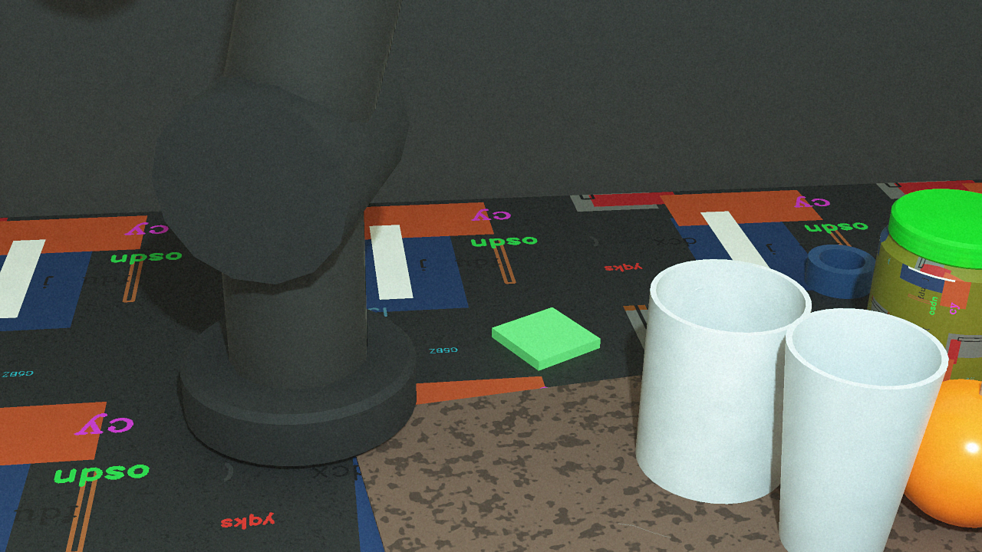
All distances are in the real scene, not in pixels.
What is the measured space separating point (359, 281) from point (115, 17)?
1.553 ft

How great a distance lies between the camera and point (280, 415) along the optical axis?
683mm

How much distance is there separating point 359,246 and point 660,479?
20.6 cm

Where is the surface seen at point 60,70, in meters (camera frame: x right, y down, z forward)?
(-0.359, -0.171, 1.067)

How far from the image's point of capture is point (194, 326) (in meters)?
0.836

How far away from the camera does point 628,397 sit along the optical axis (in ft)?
2.525

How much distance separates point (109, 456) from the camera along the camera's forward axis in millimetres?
709

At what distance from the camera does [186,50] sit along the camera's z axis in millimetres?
1075

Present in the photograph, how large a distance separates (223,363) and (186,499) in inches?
3.36

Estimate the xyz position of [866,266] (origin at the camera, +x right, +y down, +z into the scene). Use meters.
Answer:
(0.262, -0.007, 0.893)

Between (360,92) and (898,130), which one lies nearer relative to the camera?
(360,92)

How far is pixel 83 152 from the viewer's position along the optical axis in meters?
1.103

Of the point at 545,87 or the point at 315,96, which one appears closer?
the point at 315,96

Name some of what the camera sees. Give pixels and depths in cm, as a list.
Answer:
- mug (716,379): 64.5 cm
- cup (852,425): 58.4 cm

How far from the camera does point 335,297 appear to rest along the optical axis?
2.263ft

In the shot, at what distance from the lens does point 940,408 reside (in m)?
0.645

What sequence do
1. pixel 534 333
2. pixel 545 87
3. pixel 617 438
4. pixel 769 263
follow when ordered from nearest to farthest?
pixel 617 438 → pixel 534 333 → pixel 769 263 → pixel 545 87

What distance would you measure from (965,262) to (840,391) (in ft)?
0.523
